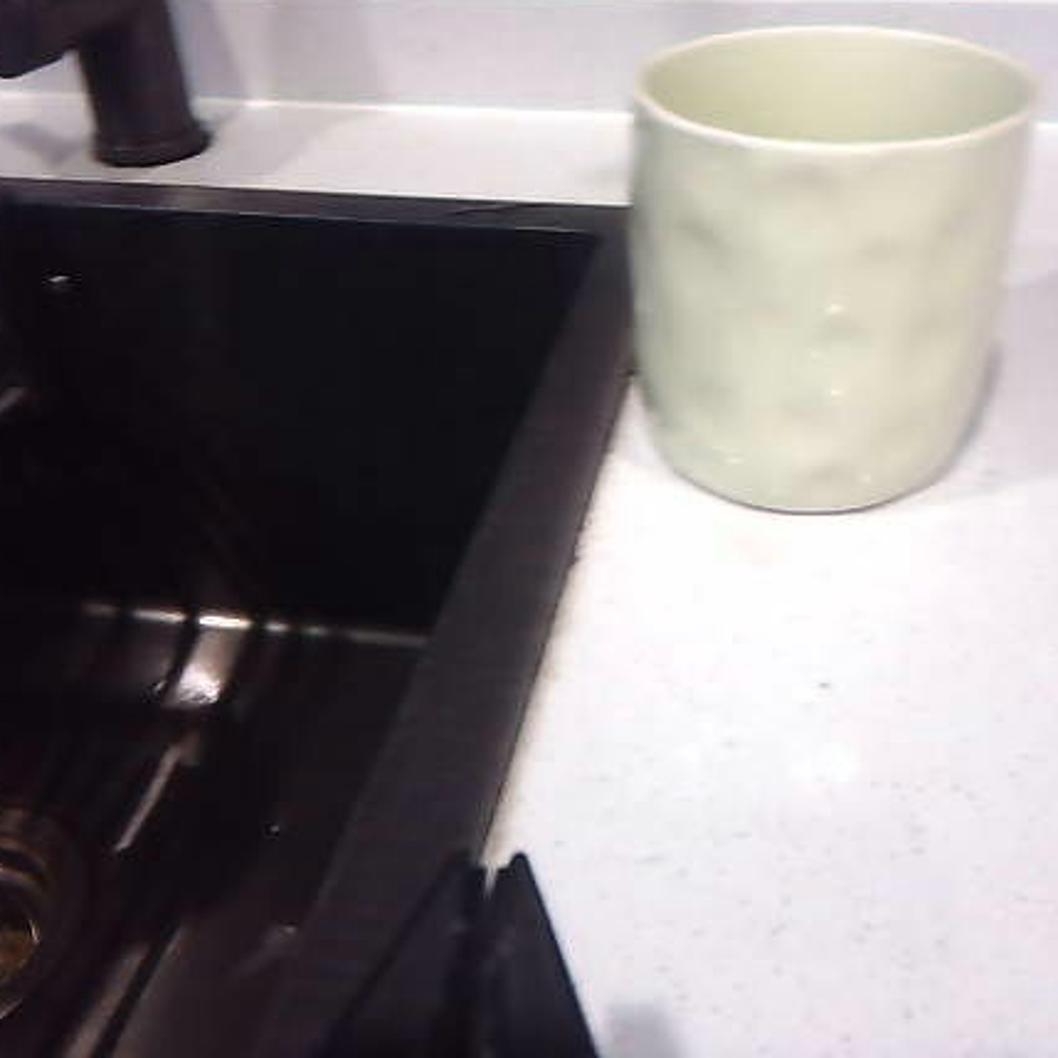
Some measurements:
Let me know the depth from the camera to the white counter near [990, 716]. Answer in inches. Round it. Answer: 9 in.
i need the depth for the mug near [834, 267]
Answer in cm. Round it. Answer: 23 cm.
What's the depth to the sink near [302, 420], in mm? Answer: 454 mm.
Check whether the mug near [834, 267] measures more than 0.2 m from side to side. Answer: No.
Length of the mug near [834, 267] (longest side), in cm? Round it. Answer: 12 cm.
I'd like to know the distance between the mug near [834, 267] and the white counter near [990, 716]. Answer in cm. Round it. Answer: 9 cm.
